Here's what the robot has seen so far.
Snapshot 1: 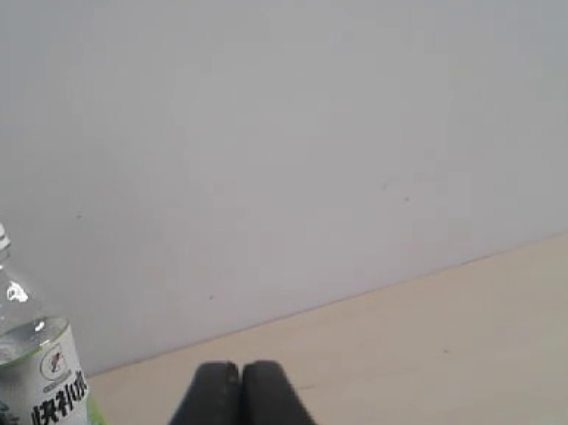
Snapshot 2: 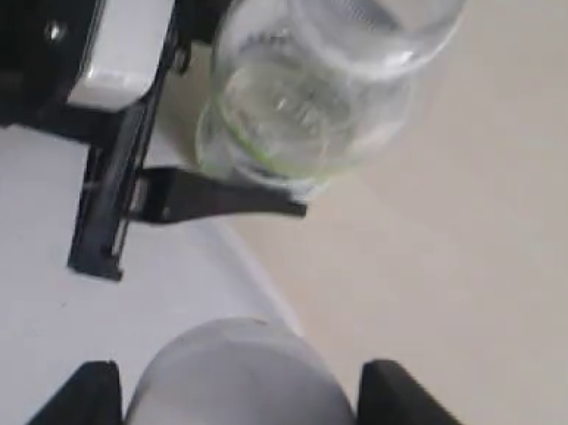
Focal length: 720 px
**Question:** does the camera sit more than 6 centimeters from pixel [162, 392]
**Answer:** Yes

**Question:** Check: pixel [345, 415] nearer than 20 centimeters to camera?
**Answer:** Yes

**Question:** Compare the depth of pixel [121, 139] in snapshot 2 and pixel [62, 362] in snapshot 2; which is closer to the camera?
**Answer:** Pixel [121, 139] in snapshot 2

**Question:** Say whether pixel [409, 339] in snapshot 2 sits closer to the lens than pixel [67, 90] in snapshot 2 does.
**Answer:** No

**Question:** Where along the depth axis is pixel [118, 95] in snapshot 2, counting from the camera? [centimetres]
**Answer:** Approx. 20.7 centimeters

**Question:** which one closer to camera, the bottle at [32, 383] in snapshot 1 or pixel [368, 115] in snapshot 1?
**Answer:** The bottle at [32, 383] in snapshot 1

